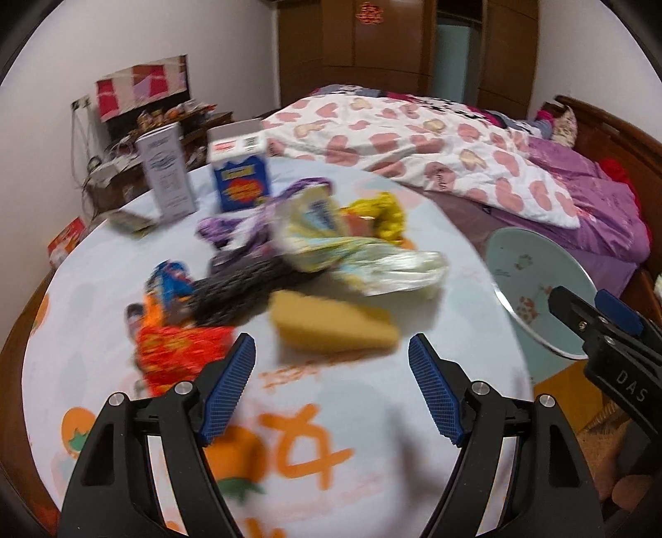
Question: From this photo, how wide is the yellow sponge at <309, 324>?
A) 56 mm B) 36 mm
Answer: B)

